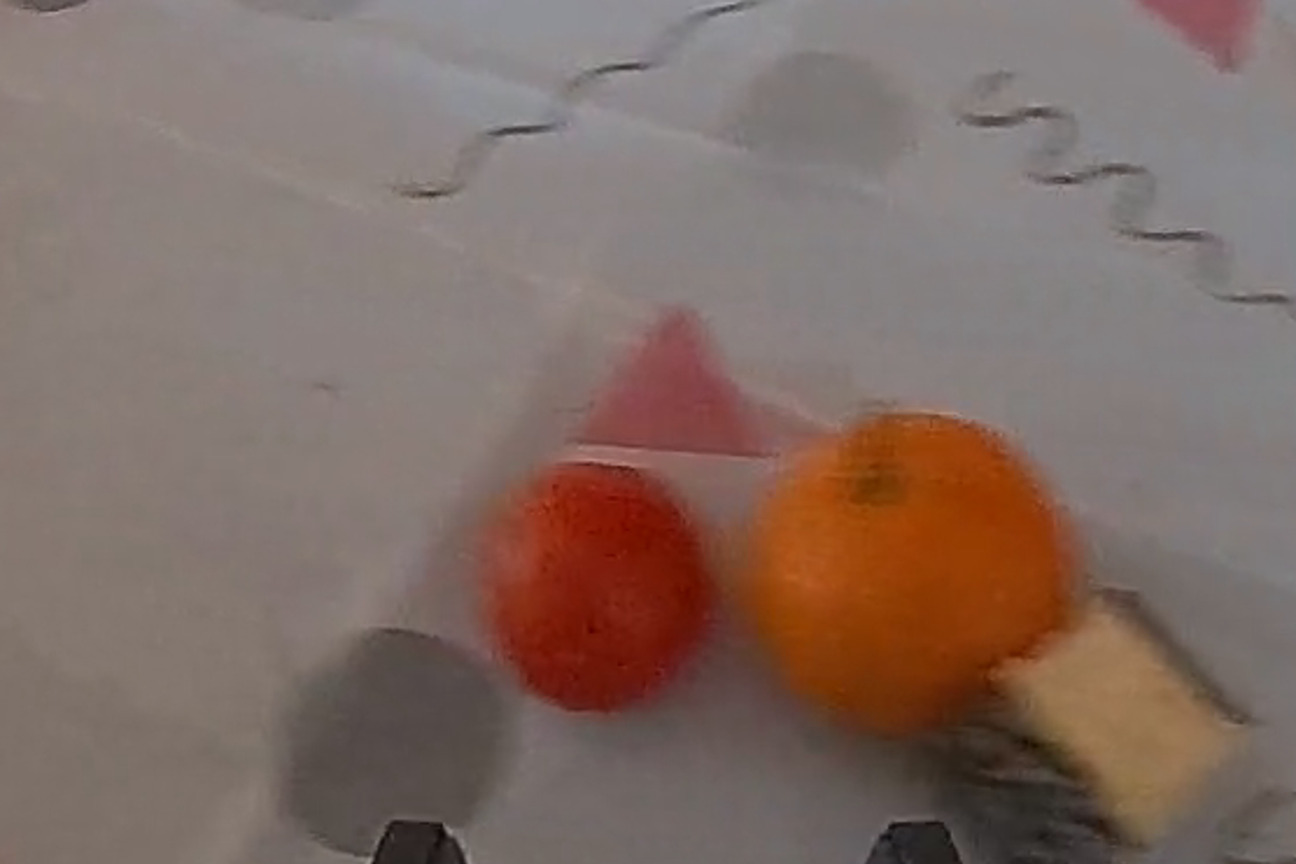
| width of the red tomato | 2.9 cm |
